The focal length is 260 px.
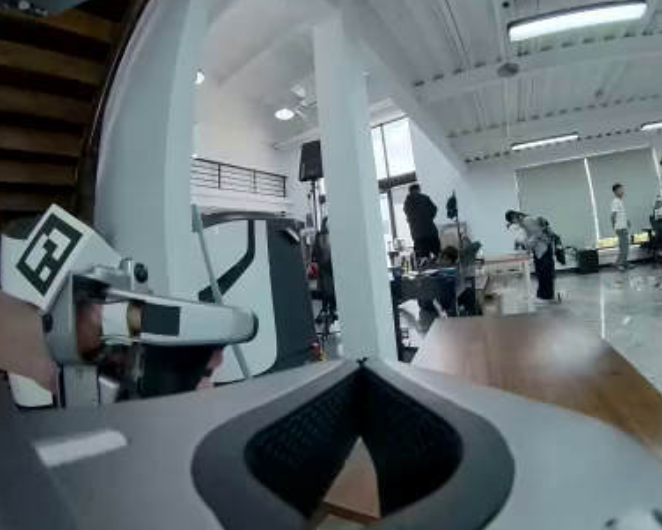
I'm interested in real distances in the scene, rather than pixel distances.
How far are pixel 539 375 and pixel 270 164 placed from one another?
7.86 metres

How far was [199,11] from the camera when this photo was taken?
78.7 centimetres

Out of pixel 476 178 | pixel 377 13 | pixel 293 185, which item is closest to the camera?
pixel 377 13

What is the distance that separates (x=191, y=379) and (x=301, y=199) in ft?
22.43

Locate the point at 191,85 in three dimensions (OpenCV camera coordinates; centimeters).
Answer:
(-54.4, -64.9, 81.4)

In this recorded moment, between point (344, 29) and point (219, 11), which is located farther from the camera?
point (219, 11)

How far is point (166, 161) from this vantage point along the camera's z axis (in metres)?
0.77

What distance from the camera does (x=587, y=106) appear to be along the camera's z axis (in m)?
2.54

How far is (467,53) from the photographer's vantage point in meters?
1.92

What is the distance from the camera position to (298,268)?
5.070ft

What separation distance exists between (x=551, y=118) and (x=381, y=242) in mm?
4149

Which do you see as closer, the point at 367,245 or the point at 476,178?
the point at 367,245

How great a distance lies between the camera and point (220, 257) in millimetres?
1234

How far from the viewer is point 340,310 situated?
146.6 cm

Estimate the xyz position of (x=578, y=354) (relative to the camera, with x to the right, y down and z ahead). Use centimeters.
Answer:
(66.6, 27.3, 54.4)

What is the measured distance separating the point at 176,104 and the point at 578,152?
589.9 cm

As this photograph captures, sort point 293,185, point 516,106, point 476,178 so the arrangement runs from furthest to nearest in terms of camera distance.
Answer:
point 293,185
point 476,178
point 516,106

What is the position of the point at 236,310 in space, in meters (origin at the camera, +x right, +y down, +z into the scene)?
(-0.066, 0.032, 0.184)

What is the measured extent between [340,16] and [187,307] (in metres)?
1.94

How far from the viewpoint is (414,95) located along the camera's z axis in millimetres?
2511

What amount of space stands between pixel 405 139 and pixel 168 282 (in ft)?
19.68

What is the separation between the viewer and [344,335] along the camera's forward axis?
1.47m

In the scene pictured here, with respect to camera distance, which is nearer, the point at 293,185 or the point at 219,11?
the point at 219,11
